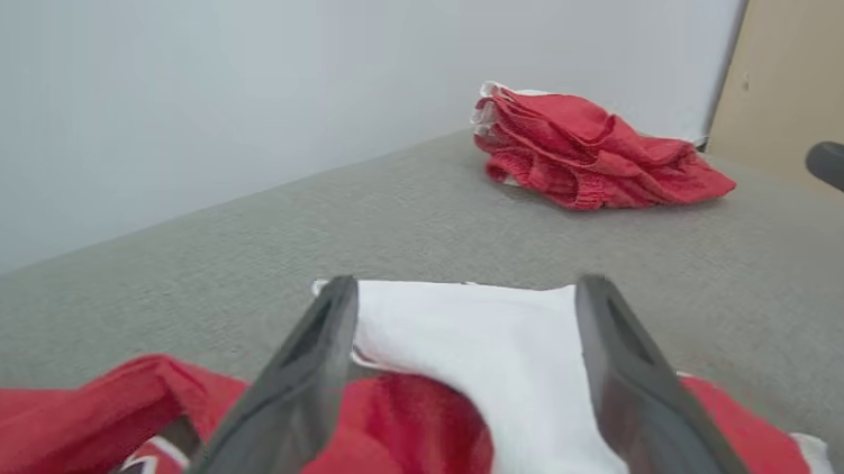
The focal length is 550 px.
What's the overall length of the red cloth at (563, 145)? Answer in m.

0.166 m.

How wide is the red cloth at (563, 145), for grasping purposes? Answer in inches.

2.6 in.

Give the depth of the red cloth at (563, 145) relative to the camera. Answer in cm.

37.1 cm.

